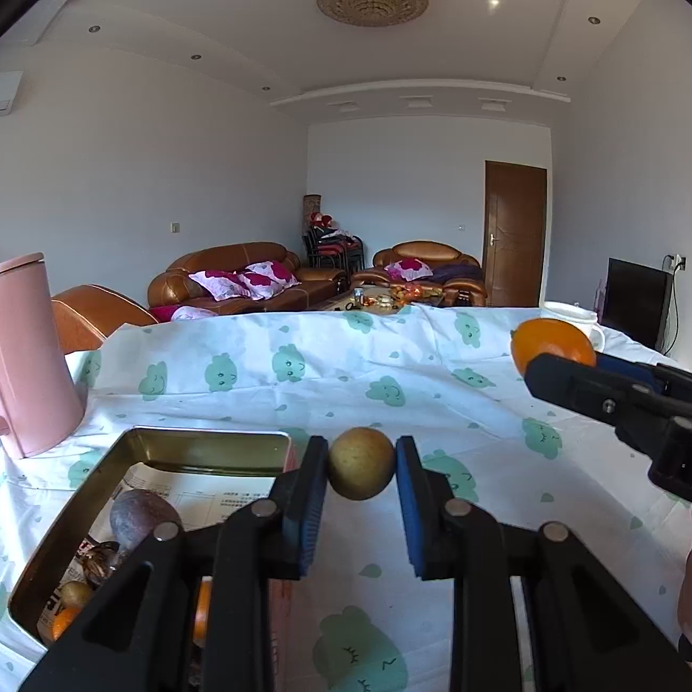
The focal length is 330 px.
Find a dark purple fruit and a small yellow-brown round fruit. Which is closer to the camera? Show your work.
Dark purple fruit: at (141, 519), depth ~ 14.1 cm
Small yellow-brown round fruit: at (361, 462), depth ~ 10.6 cm
Comparison: 10.6 < 14.1
Answer: small yellow-brown round fruit
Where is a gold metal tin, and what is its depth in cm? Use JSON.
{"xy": [104, 469], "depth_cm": 17.7}
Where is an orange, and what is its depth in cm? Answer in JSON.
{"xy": [552, 338], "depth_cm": 11.9}
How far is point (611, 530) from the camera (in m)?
0.169
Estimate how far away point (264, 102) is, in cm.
299.1
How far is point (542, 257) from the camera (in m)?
3.806
